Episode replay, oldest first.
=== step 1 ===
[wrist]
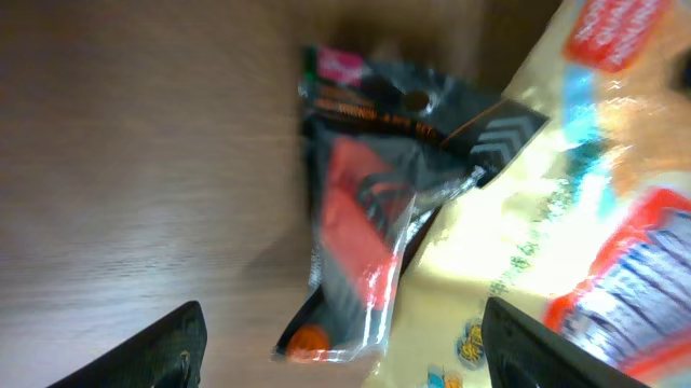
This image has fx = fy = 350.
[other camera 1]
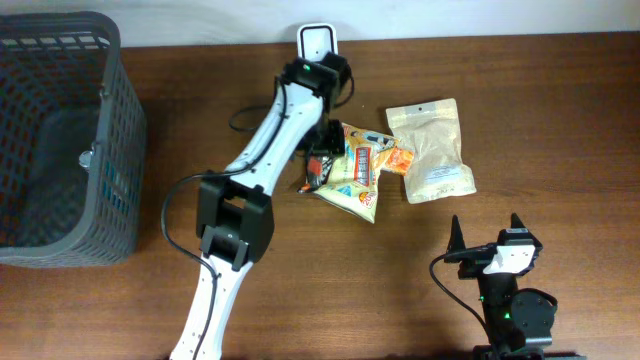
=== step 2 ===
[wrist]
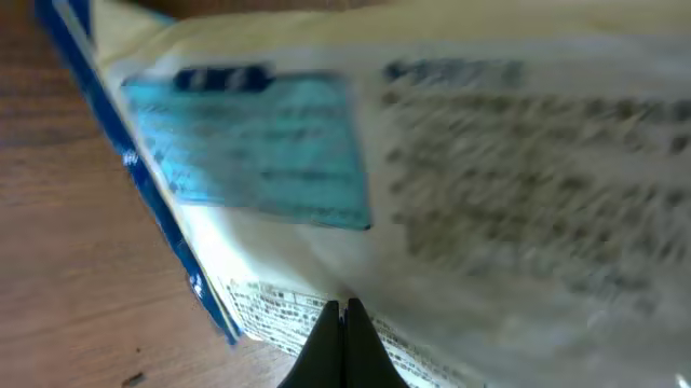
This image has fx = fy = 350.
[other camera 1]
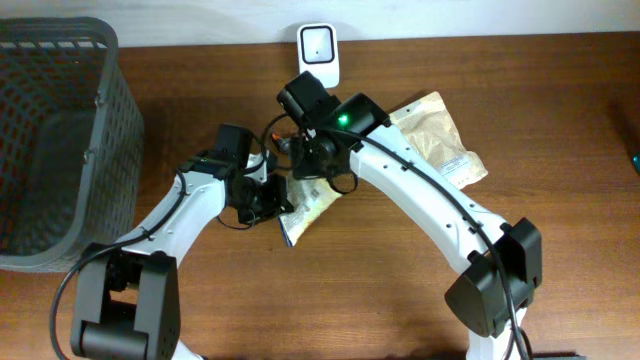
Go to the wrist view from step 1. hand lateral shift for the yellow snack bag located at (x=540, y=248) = 73 millimetres right
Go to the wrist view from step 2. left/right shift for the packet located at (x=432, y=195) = 20 millimetres right
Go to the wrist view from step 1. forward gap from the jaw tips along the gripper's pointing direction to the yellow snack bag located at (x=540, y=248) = 37 millimetres
